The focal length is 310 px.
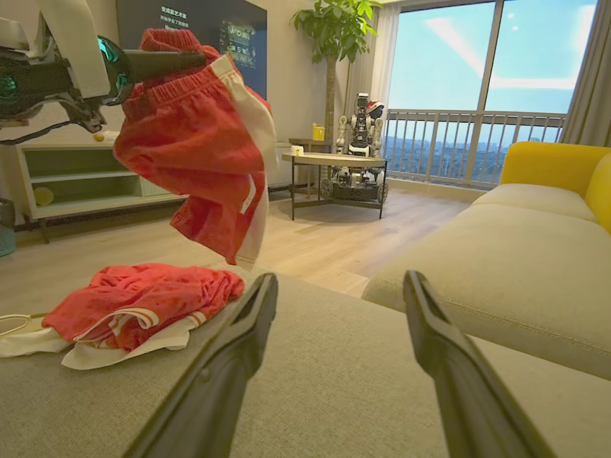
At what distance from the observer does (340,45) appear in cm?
334.8

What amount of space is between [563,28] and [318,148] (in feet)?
8.428

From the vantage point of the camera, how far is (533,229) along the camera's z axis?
95.0 cm

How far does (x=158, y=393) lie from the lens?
0.984 ft

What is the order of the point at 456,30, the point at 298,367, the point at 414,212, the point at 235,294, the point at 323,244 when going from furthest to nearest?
the point at 456,30, the point at 414,212, the point at 323,244, the point at 235,294, the point at 298,367

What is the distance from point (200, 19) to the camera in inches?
93.95

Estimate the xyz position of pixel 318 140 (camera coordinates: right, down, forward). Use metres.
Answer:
(0.137, -0.882, 3.193)

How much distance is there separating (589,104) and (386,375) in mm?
3472

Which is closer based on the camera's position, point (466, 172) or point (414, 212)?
point (414, 212)

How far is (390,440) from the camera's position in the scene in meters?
0.244

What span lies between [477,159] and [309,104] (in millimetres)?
1955

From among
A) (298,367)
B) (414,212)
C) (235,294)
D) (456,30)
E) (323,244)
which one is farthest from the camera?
(456,30)

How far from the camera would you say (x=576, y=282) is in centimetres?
59.8

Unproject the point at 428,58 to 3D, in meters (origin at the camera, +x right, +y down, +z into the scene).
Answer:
(1.428, -1.985, 3.549)

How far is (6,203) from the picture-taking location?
5.097ft

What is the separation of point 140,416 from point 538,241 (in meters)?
0.977

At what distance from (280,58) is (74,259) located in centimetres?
248.7

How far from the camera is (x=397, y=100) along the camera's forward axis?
3901 millimetres

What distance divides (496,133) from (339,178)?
177.8 cm

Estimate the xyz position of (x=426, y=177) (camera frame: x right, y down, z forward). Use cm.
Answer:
(150.0, -63.9, 381.6)

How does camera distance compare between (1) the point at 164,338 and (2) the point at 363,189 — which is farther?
(2) the point at 363,189

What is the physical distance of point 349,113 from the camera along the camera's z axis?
12.653 ft

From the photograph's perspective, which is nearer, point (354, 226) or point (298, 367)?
point (298, 367)
